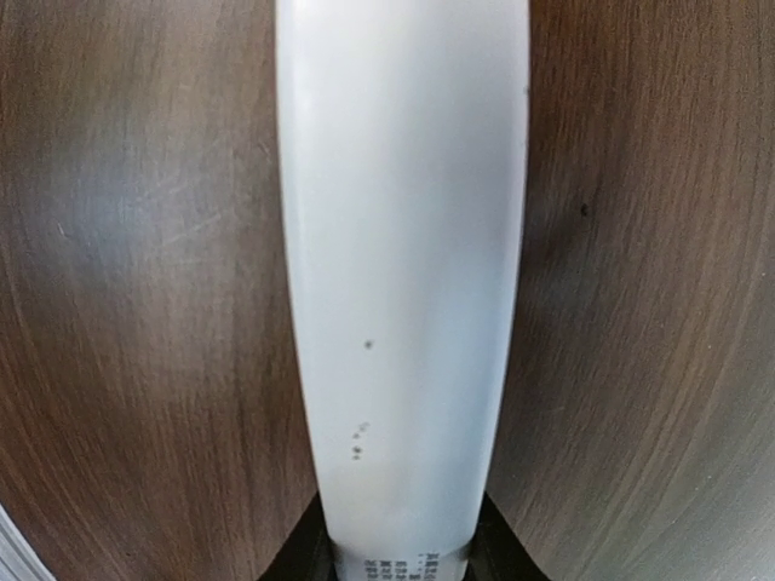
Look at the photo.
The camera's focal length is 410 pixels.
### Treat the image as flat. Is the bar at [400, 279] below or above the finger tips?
Above.

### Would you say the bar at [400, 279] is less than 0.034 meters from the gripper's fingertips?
Nope.

